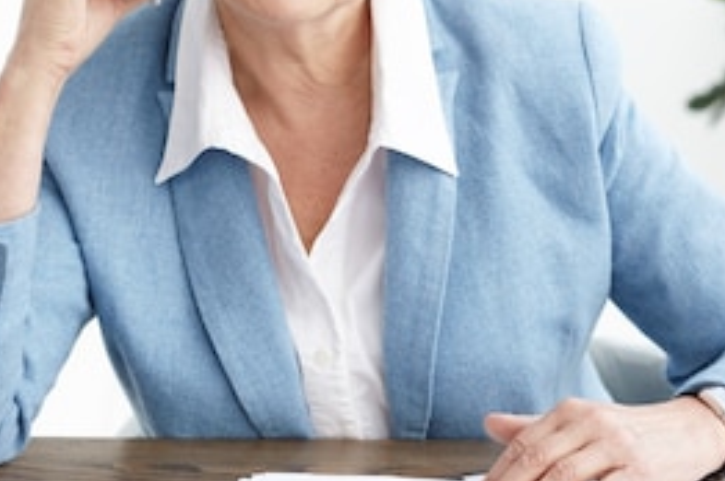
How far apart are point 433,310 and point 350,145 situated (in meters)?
0.19

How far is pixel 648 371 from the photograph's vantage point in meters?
2.21

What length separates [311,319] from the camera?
2.00 meters

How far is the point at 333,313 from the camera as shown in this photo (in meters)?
1.99

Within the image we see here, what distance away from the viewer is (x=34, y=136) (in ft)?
6.01

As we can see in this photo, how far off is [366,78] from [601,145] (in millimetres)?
223

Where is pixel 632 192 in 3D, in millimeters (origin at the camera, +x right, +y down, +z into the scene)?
(243, -43, 2025)

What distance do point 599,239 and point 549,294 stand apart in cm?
7

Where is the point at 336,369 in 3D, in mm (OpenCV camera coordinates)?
(-23, 112, 1979)

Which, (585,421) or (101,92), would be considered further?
(101,92)

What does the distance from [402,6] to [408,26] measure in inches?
0.8

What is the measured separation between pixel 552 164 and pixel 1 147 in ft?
1.64

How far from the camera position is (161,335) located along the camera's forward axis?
1.94 m

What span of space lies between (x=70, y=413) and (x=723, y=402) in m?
2.36

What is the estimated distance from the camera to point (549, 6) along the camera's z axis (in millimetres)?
2082

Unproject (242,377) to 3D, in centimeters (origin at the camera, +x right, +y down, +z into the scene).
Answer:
(-10, 12, 192)

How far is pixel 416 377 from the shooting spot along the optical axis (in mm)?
1964

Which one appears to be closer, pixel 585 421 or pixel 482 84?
pixel 585 421

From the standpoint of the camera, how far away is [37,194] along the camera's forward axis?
1857mm

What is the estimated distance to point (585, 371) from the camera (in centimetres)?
213
